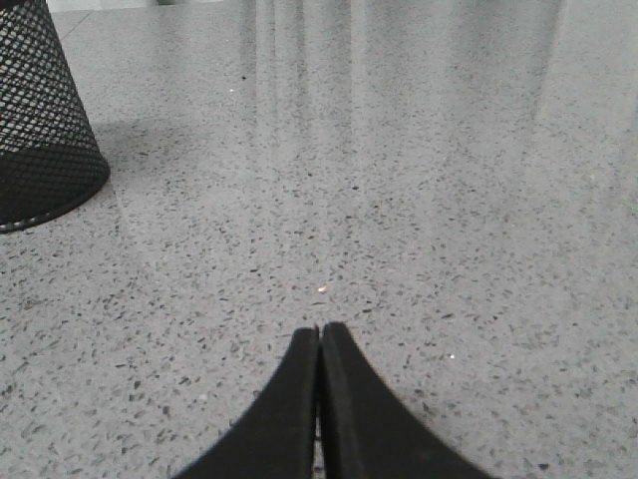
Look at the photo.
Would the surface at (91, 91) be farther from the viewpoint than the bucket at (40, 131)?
yep
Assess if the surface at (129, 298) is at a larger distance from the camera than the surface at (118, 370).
yep
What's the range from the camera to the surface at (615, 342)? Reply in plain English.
Roughly 16.1 centimeters.
